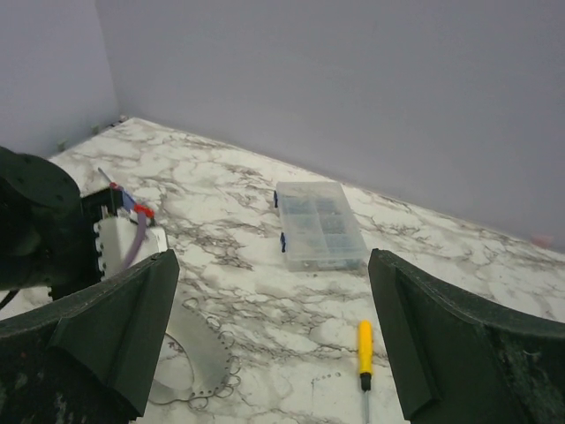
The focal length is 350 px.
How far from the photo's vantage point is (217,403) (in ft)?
1.347

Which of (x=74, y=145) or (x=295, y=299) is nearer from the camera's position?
(x=295, y=299)

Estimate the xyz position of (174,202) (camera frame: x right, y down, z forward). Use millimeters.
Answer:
(-220, -23, 685)

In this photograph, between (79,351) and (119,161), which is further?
(119,161)

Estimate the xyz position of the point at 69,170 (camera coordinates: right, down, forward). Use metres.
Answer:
(-0.464, -0.096, 0.736)

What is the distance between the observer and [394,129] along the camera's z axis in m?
0.686

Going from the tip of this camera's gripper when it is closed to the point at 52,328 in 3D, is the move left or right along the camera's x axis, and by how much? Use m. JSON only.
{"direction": "left", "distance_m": 0.043}

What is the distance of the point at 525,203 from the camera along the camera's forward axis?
66.0 centimetres

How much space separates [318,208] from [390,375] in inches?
11.99

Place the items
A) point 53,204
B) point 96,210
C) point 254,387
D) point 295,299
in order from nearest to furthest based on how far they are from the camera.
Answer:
point 53,204, point 96,210, point 254,387, point 295,299

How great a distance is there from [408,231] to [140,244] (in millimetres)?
531

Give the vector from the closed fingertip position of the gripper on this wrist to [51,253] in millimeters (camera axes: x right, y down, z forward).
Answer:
(-180, 11, 123)

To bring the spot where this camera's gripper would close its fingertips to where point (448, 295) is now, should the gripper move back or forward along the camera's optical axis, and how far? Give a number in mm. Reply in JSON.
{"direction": "back", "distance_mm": 58}

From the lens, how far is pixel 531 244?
68.5 cm

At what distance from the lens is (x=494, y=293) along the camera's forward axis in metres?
0.579

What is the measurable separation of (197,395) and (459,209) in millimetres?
610

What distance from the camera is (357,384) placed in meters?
0.442

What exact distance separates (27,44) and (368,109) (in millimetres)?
711

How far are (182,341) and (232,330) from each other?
6.9 cm

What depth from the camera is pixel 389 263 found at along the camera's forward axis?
12.4 cm

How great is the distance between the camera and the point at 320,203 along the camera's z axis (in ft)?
2.164

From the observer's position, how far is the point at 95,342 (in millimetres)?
86

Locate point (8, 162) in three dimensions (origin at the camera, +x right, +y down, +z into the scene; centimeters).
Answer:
(-19.9, -3.7, 24.5)

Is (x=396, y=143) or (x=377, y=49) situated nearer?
(x=377, y=49)

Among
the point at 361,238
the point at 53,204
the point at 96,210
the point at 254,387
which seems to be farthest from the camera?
the point at 361,238

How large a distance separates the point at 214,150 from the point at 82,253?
1.925ft

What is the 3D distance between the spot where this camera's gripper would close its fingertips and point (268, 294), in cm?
40.3
